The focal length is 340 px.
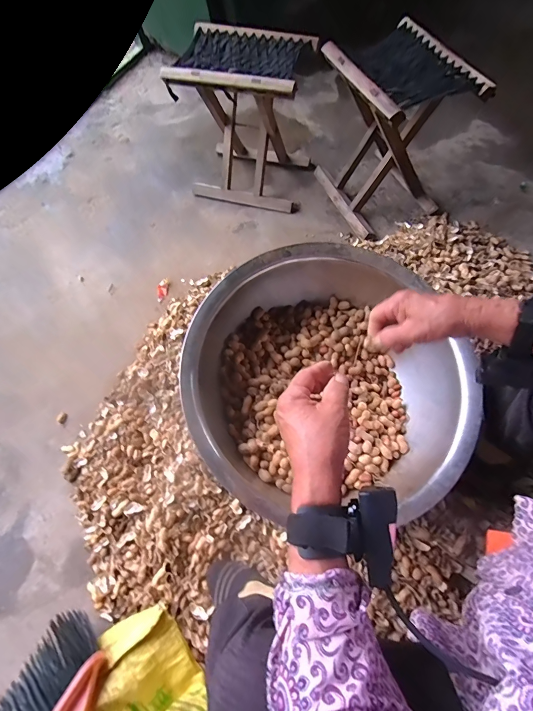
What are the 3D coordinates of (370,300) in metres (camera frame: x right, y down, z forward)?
(0.204, -0.107, 0.670)

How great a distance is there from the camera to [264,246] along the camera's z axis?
97.3cm

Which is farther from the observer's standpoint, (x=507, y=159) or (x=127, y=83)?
(x=127, y=83)

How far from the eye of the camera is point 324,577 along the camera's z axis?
9.48 inches

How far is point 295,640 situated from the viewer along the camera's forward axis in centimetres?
22.9

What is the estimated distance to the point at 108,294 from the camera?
36.36 inches

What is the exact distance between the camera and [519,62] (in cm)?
111.8

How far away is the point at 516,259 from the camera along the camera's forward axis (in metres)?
0.822

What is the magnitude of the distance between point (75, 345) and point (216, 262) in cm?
42.7

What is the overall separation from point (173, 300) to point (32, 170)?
71.0cm

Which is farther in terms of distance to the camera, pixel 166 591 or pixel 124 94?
pixel 124 94

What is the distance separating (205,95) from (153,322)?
0.553 metres

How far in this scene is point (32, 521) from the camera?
717 mm

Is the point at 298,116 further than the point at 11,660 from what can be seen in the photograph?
Yes

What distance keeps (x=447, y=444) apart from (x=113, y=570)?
0.649 meters

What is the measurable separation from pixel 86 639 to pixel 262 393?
506 mm

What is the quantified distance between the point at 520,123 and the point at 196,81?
1.224 meters

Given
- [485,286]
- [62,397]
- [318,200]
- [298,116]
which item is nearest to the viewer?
[485,286]

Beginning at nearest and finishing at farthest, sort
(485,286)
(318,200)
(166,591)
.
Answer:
1. (166,591)
2. (485,286)
3. (318,200)

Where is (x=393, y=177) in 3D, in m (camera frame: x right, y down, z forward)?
(0.375, -0.524, 1.009)

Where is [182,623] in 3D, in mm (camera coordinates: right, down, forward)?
(-149, 474, 605)

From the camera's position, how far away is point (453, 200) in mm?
955

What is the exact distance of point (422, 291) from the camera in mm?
583
